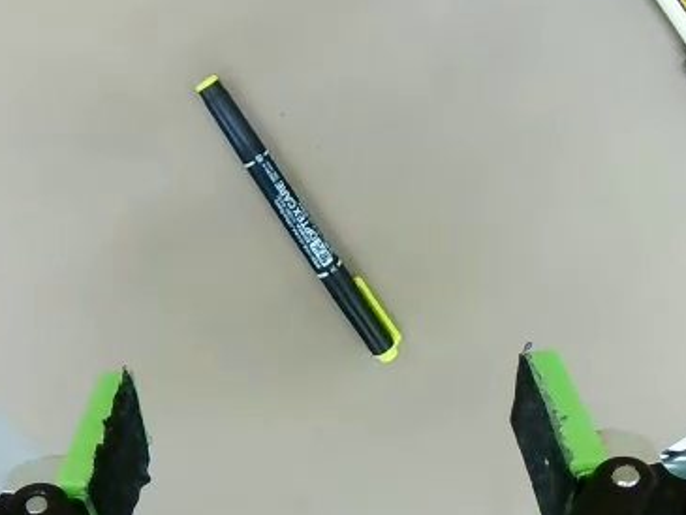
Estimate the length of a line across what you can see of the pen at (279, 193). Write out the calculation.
True size: about 13.4 cm
Edge pixels: (201, 82), (395, 356)
Size in the image = sqrt((395 - 201)^2 + (356 - 82)^2) = 336 px
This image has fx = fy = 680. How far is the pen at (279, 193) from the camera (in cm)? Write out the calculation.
Distance from the camera = focal length * true size / size in the image = 680 * 13.4 / 336 = 27.1 cm
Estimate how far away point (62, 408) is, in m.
0.300
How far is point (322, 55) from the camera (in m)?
0.244
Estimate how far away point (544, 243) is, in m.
0.265
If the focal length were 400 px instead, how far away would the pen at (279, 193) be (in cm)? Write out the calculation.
Distance from the camera = focal length * true size / size in the image = 400 * 13.4 / 336 = 16.0 cm
